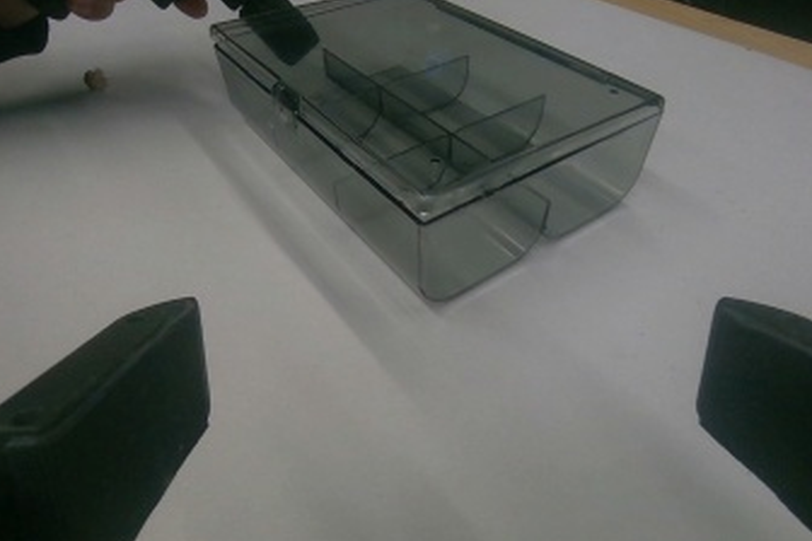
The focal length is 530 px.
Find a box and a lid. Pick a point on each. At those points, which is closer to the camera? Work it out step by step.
Box: pixel (409, 138), depth ≈ 26.2 cm
Lid: pixel (450, 107), depth ≈ 29.5 cm
Comparison: 26.2 < 29.5
Answer: box
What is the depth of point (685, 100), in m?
0.306
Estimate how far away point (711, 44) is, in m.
0.359
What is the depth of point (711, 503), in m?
0.147
